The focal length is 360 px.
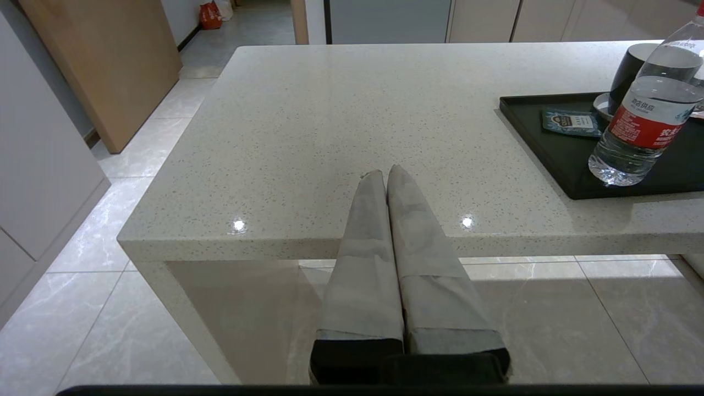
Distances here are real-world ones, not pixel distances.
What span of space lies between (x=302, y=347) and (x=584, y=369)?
0.910 meters

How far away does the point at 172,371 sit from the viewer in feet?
3.613

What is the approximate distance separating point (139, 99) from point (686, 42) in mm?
2481

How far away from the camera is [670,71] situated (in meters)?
0.365

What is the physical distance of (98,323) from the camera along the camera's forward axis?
3.989 ft

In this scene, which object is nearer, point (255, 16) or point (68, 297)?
point (68, 297)

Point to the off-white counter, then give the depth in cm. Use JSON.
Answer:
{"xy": [358, 110], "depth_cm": 61.0}

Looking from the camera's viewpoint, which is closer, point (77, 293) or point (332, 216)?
point (332, 216)

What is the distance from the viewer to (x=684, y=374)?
1109 millimetres

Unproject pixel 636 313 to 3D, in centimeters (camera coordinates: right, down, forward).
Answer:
(100.2, 39.1, 124.8)

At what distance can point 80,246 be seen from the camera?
144.7cm

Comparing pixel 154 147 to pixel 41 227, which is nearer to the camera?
pixel 41 227

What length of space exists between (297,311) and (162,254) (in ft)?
3.066

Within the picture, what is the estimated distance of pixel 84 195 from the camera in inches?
61.48

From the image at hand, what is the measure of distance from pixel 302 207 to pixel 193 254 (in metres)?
0.135

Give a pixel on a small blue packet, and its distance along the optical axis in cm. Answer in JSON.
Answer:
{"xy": [569, 122], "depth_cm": 55.9}

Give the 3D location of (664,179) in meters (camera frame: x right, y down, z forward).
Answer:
(0.410, -0.032, 0.466)

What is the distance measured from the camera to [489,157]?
508 mm

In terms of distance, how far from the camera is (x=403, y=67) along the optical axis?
0.744 meters
